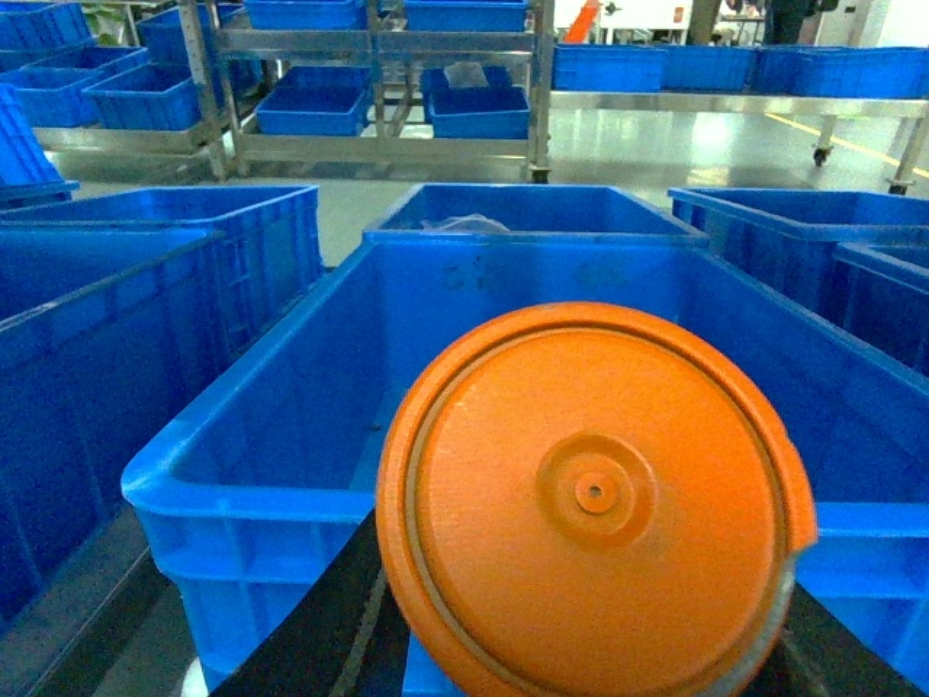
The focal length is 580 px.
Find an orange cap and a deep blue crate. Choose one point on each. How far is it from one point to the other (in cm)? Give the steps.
Orange cap: pixel (595, 500), depth ≈ 6.4 cm
Deep blue crate: pixel (214, 497), depth ≈ 17.6 cm
Difference in the image plane ≈ 9.6 cm
Depth difference = 17.6 - 6.4 = 11.2 cm
Distance = √(difference in the image plane² + depth difference²) = √(9.6² + 11.2²) = 14.8 cm
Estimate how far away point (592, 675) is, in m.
0.06
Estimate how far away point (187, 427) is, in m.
0.22
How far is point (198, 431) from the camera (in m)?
0.21
